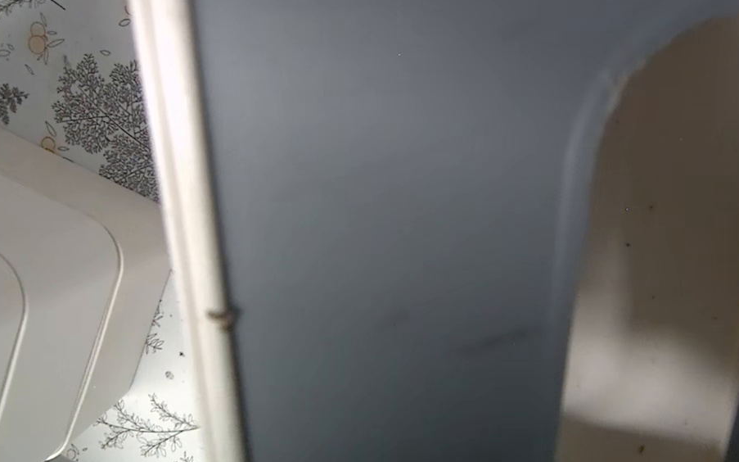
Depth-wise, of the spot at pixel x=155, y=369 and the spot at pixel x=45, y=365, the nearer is the spot at pixel x=45, y=365.
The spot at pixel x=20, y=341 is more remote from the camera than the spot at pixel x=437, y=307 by 137 mm.
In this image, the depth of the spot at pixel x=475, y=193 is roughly 61 mm.
